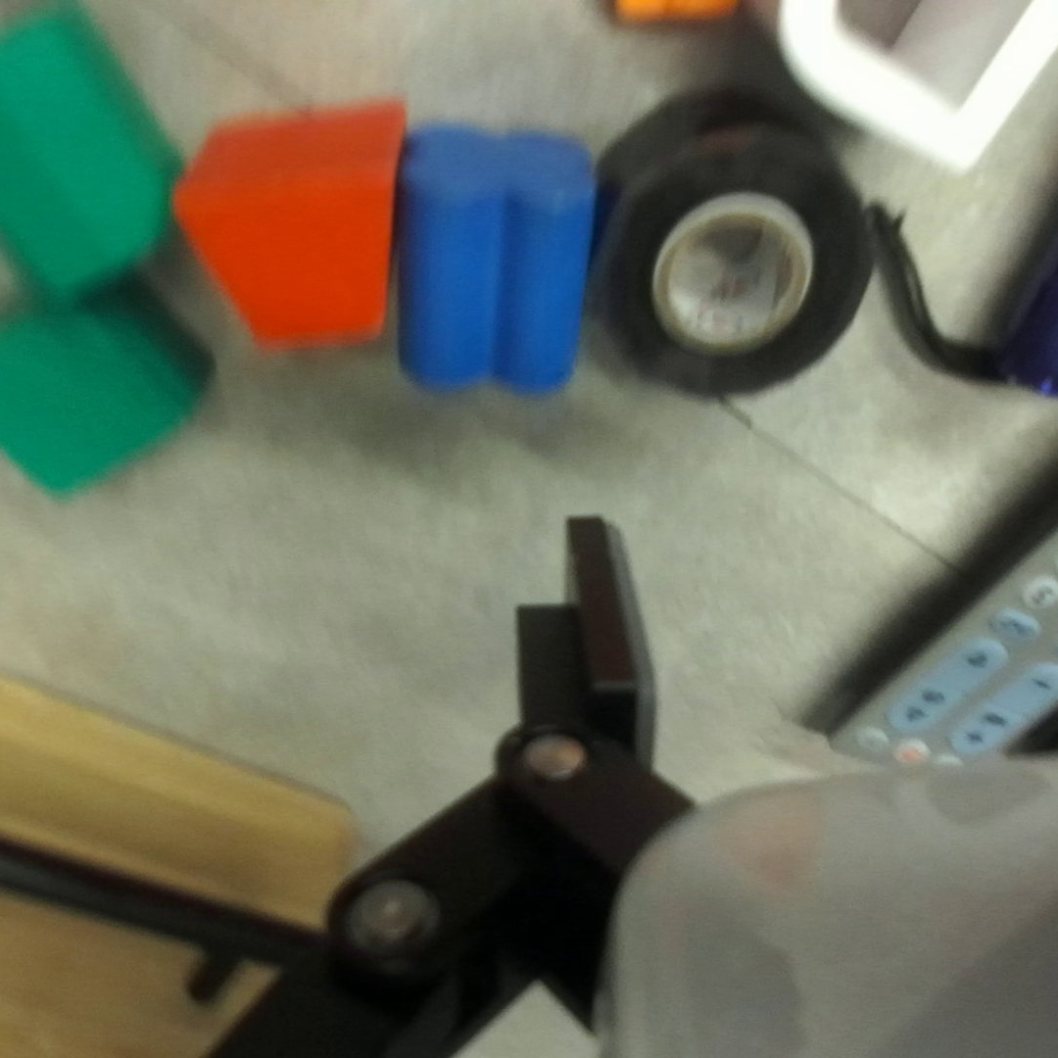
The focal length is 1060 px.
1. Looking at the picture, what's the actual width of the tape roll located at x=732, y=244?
Roughly 2.1 inches
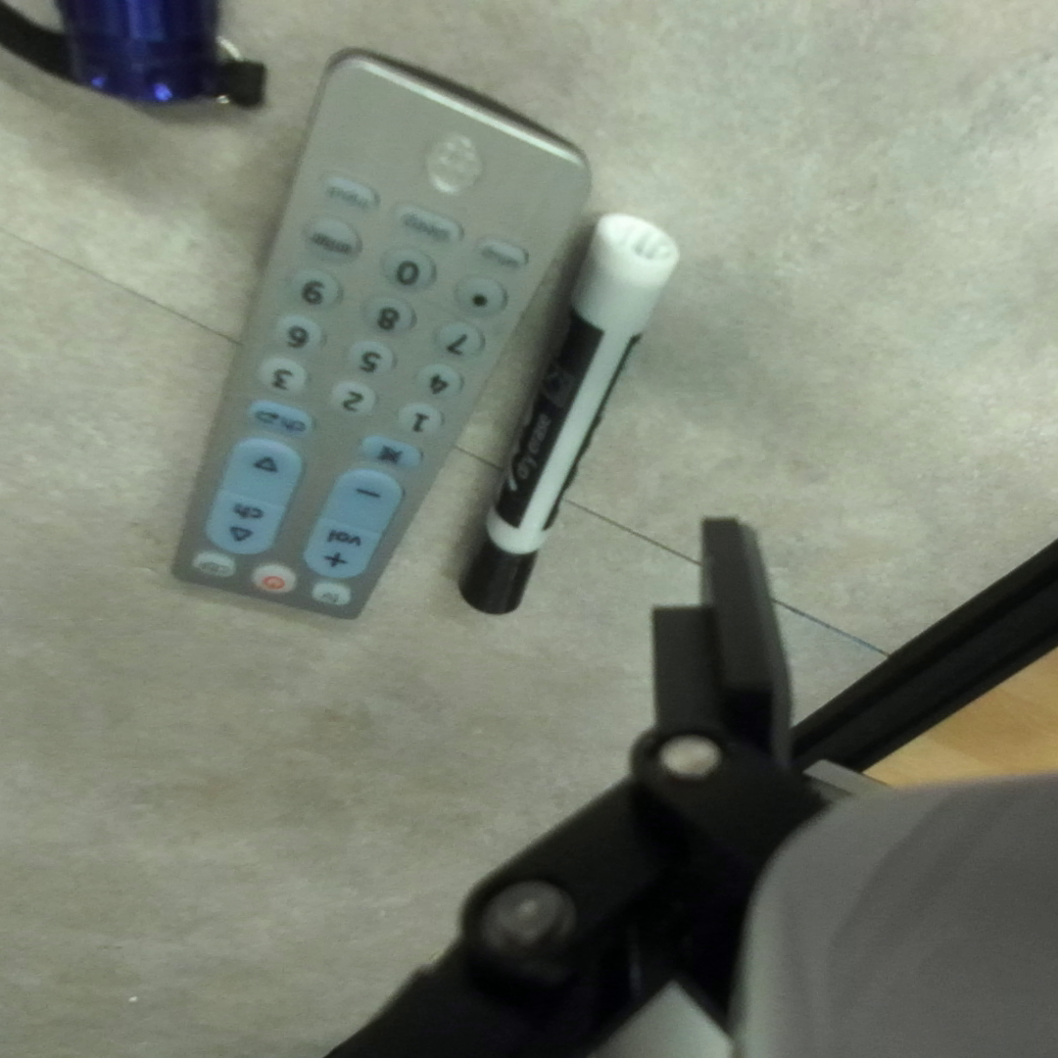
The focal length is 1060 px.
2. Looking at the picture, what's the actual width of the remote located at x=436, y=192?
Roughly 1.9 inches
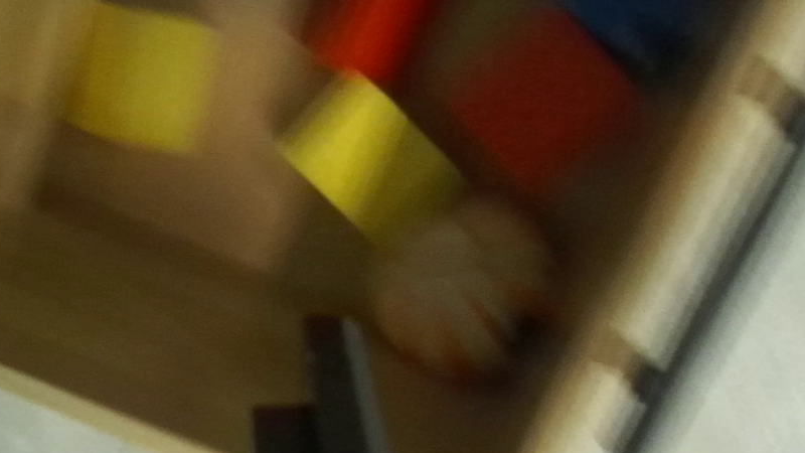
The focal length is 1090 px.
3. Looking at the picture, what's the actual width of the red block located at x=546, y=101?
Roughly 1.7 inches
